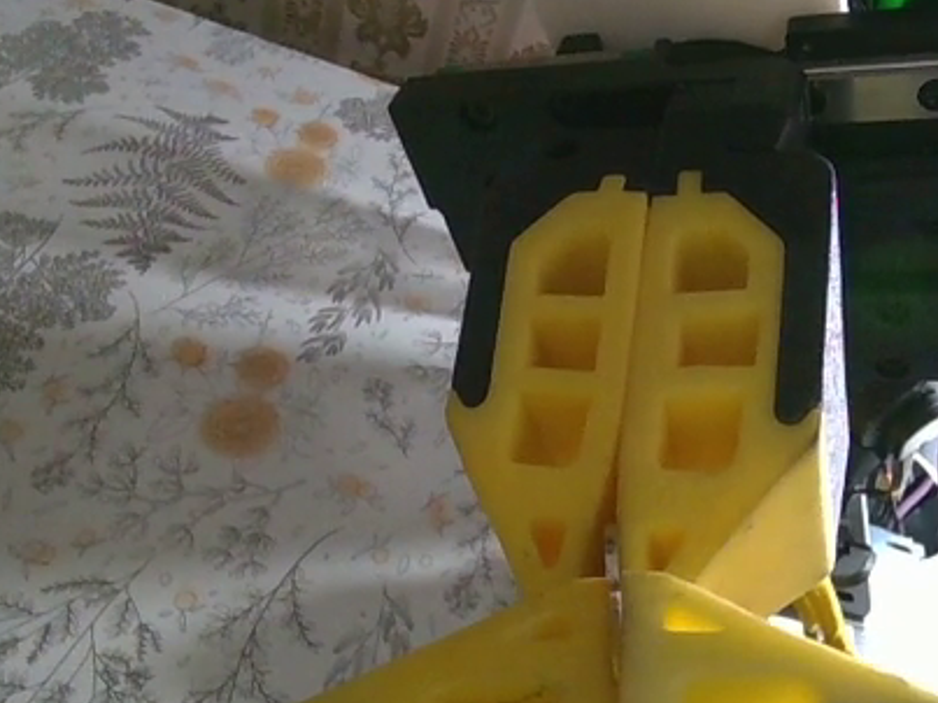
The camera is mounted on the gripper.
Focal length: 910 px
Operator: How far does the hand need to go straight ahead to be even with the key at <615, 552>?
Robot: Looks like 17 mm.
